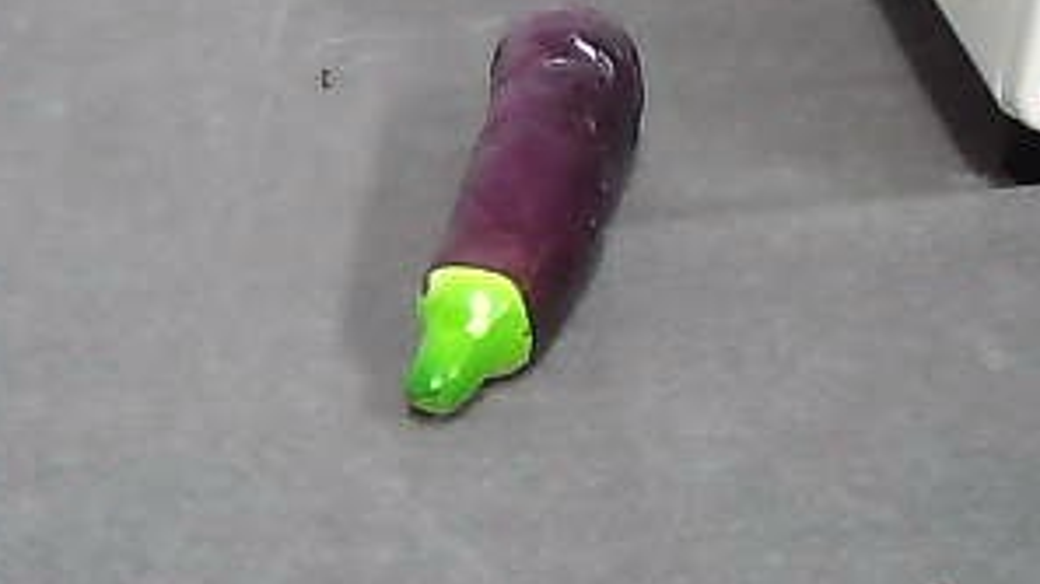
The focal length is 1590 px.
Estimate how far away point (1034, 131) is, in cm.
41.2
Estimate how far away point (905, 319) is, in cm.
38.2
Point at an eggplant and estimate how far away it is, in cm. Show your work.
Position in the image: (558, 138)
Edge pixels: (460, 196), (597, 239)
Size in pixels = √((597 − 460)² + (239 − 196)²) = 144 px
Actual size ≈ 3.6 cm
Distance from the camera = focal length × actual size ÷ size in pixels = 1590 × 3.6 ÷ 144 = 39.8 cm
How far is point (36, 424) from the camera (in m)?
0.362
